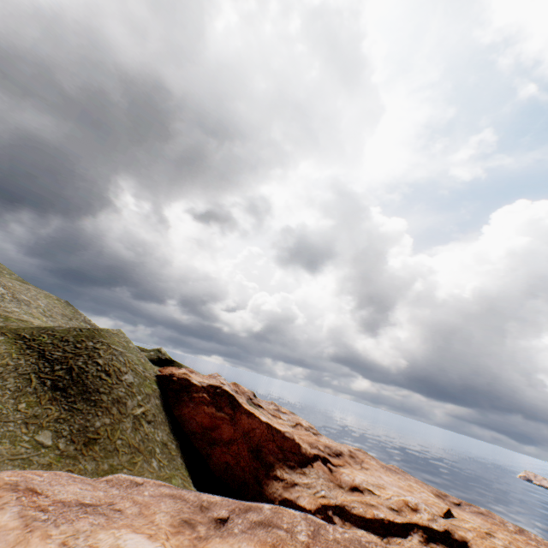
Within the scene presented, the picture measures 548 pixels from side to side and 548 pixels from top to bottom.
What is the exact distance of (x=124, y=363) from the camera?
3412 centimetres

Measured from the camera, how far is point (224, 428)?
117ft

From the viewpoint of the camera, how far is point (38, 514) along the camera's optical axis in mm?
15062

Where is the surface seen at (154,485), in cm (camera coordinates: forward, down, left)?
(2186, 1684, 953)

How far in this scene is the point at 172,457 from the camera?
2906cm

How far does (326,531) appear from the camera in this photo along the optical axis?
21.9 meters

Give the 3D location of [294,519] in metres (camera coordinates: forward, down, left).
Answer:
(22.28, 19.95, -1.64)

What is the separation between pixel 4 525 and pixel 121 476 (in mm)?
7924

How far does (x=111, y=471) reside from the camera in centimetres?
2278

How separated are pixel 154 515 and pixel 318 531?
1269 cm

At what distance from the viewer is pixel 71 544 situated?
14.2 meters

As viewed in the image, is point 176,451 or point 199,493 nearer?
point 199,493

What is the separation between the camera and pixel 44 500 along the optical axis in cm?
1608

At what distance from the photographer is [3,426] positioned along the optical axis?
21.0 m

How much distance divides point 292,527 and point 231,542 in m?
5.12

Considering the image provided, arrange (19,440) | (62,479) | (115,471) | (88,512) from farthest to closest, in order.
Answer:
1. (115,471)
2. (19,440)
3. (62,479)
4. (88,512)

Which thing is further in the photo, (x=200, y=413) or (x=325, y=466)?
(x=325, y=466)

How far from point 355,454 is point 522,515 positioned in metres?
76.1

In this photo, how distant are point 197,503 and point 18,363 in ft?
73.1

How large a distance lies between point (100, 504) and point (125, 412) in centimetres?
1241

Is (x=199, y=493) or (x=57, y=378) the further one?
(x=57, y=378)

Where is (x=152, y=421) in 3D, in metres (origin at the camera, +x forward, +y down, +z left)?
(30.83, 16.62, 13.63)

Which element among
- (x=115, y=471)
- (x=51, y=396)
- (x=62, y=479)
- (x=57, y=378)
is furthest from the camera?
(x=57, y=378)
